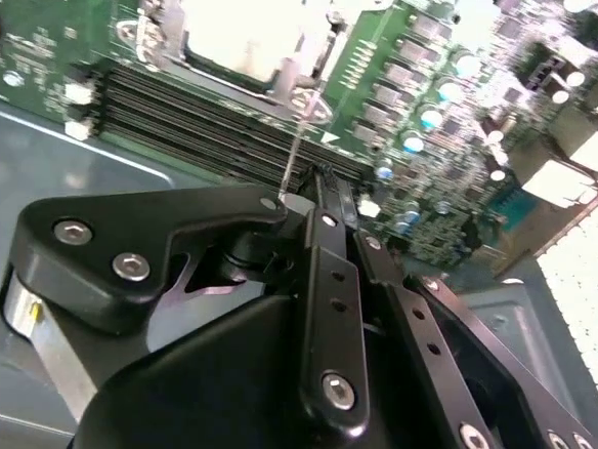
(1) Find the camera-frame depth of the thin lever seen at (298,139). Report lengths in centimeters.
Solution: About 20.7 cm.
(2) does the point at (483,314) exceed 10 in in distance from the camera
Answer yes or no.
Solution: no
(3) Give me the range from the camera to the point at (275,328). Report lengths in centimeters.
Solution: Roughly 8.1 cm from the viewpoint.
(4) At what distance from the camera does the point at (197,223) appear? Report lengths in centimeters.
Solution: 9.1 cm from the camera.
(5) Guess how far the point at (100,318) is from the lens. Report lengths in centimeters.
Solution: 6.8 cm or so.
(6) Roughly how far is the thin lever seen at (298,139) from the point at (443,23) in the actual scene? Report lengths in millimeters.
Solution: Just about 83 mm.
